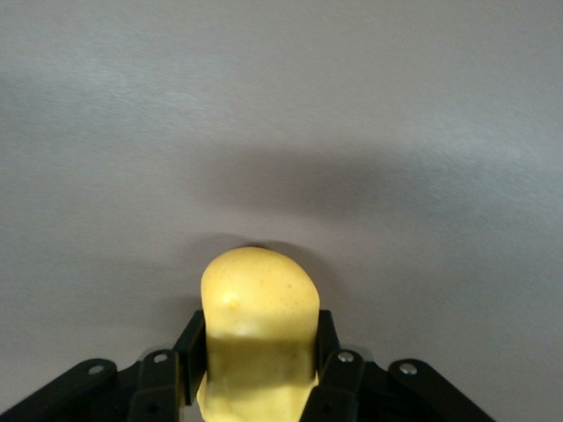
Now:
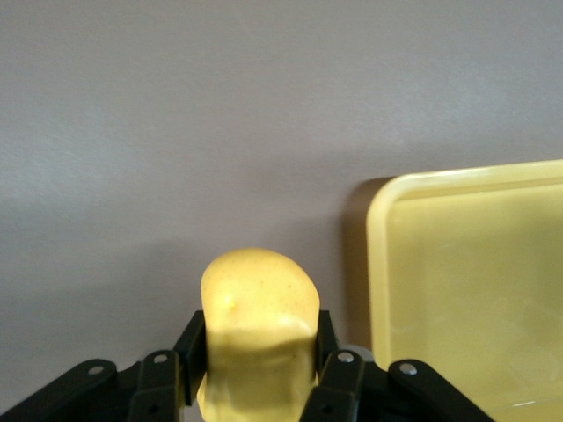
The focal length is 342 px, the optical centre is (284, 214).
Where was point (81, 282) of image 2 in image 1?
[460, 347]
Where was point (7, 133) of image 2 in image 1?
[470, 110]
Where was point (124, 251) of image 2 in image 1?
[538, 324]
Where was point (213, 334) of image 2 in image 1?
moved
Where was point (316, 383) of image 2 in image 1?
moved
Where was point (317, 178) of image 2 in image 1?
out of view
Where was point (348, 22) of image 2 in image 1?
out of view
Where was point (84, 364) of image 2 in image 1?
on the gripper
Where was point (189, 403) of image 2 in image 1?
on the gripper
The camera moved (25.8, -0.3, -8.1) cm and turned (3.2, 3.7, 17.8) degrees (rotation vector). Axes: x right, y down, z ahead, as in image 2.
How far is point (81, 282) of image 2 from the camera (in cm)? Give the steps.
Match in image 1: (460, 347)
Lens distortion: small
Without the rotation = (460, 347) rotated by (-3.2, -3.7, -17.8) degrees = (470, 308)
Shift in x = 470 - 81 = 389 px
Pixels from centre = 470 - 284 = 186 px
Depth = (focal length * move right - pixels from centre * move ahead) / shift = (342 * 25.8 - 186 * (-8.1)) / 389 = (8823.6 - (-1506.6)) / 389 = 10330.2 / 389 = 26.6 cm
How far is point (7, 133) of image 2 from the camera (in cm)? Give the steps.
Match in image 1: (470, 110)
Lens distortion: small
Without the rotation = (470, 110) rotated by (-3.2, -3.7, -17.8) degrees = (404, 87)
Shift in x = 404 - 7 = 397 px
Pixels from centre = 404 - 284 = 120 px
Depth = (focal length * move right - pixels from centre * move ahead) / shift = (342 * 25.8 - 120 * (-8.1)) / 397 = (8823.6 - (-972)) / 397 = 9795.6 / 397 = 24.7 cm
